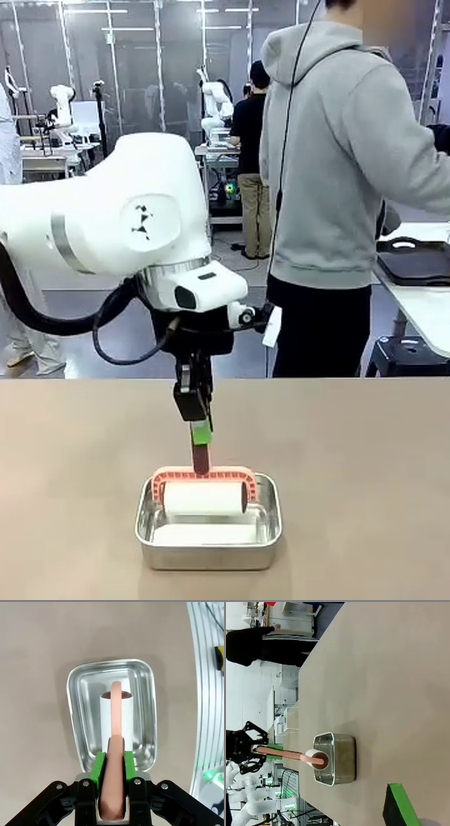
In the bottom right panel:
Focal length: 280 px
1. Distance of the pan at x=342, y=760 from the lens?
Estimated at 60.3 centimeters.
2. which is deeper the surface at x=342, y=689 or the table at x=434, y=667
It would be the surface at x=342, y=689.
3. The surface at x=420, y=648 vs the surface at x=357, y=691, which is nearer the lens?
It looks like the surface at x=420, y=648 is nearer.
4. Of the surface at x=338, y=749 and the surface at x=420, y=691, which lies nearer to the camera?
Pretty sure it's the surface at x=420, y=691.
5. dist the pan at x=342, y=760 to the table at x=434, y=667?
About 30.9 centimeters, straight-line.
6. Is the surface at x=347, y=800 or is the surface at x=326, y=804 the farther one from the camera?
The surface at x=326, y=804 is the farther one.
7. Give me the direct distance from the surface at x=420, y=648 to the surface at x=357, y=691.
They're about 24.8 centimeters apart.
